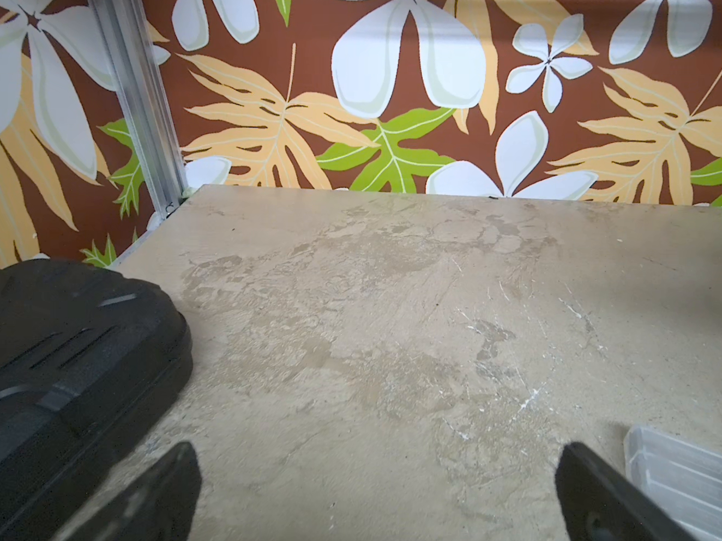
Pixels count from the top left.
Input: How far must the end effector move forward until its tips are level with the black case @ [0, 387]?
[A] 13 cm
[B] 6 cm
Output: [B] 6 cm
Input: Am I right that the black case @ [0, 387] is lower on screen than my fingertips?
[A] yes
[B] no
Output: [B] no
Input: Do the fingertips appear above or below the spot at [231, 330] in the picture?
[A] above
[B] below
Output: [B] below
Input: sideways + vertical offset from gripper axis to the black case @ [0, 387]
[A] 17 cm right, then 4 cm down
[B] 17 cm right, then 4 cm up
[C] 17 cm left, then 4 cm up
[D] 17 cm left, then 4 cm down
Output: [D] 17 cm left, then 4 cm down
